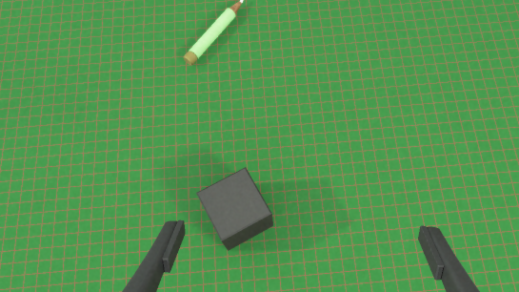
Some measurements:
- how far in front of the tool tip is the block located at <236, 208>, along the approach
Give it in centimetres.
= 14.8
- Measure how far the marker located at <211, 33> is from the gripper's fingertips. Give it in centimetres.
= 32.3
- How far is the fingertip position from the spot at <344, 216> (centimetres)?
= 22.0
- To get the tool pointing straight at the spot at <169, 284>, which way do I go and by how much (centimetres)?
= left by 10.7; down by 15.4
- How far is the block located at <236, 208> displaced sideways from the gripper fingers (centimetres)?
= left by 4.8
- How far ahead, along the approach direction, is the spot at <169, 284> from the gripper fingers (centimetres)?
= 13.7
